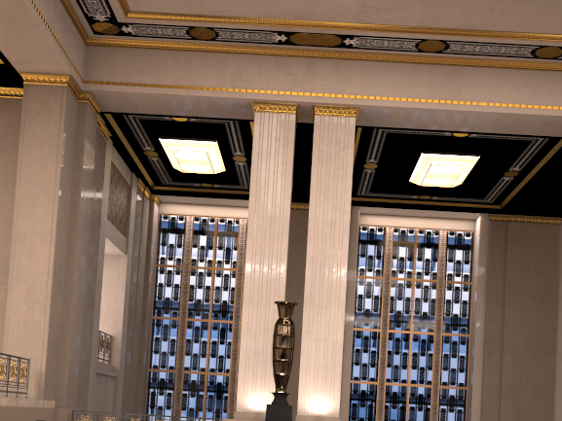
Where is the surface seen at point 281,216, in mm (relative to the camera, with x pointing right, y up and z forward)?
(1, -107, 14672)

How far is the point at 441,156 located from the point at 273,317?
549 cm

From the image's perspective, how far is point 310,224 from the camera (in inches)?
576

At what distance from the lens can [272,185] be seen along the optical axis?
14806 mm

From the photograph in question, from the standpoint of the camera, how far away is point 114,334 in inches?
749

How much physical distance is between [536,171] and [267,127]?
21.1 ft

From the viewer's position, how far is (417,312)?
2158cm

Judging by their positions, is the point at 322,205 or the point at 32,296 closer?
the point at 32,296

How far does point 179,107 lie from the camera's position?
51.3 feet

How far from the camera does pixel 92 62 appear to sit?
15200 mm

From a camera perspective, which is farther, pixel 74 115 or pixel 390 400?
pixel 390 400

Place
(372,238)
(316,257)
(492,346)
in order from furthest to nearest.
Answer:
(372,238) → (492,346) → (316,257)

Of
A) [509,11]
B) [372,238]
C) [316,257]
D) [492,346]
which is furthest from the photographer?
[372,238]

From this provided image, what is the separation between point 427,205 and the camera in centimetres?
2134

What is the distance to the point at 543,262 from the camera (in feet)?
69.4

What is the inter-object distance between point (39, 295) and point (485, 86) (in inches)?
320

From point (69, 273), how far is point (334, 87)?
5437 millimetres

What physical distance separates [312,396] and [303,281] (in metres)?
7.34

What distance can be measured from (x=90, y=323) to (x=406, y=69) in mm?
7337

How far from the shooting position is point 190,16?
47.2ft

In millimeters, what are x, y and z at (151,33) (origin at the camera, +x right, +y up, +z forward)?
(-2129, 2862, 14939)

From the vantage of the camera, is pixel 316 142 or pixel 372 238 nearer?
pixel 316 142

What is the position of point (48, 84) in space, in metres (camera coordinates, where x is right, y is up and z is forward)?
(-3.76, 2.00, 14.55)
